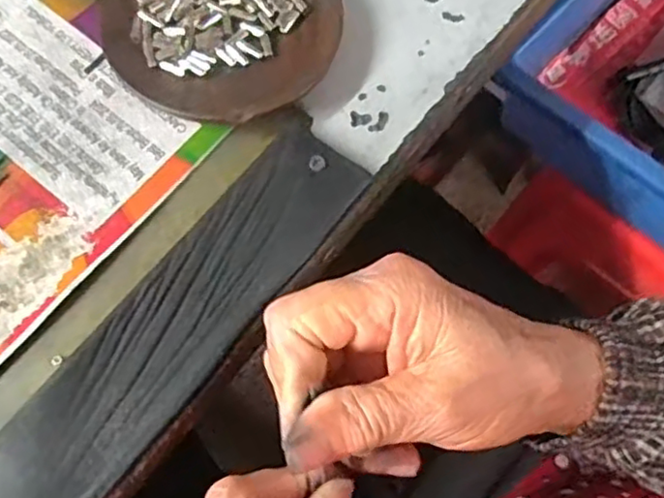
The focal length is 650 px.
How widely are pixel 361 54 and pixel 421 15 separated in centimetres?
4.1

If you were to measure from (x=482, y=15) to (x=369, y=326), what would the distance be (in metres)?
0.21

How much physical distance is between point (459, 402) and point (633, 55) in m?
0.44

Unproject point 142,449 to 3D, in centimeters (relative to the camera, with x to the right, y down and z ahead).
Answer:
(-7.7, 8.3, 26.2)

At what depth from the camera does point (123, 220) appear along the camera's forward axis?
1.005 ft

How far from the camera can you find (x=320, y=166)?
0.31 metres

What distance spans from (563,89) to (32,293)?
42.3 centimetres

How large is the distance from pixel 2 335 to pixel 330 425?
16.6cm

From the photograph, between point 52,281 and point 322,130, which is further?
point 322,130

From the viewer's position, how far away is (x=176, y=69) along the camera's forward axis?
12.75 inches

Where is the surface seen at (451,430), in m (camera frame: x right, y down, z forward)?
(0.039, 0.060, 0.206)

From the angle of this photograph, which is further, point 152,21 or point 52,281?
point 152,21

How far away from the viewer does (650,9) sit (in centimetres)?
55.8

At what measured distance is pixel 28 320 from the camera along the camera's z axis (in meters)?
0.29

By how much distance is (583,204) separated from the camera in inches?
19.96

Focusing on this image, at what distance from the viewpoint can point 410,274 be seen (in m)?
0.21

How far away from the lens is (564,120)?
0.43 meters

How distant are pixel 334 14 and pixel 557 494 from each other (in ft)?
0.91

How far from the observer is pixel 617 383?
9.19 inches

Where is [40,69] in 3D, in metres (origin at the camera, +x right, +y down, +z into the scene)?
(-0.145, -0.088, 0.338)
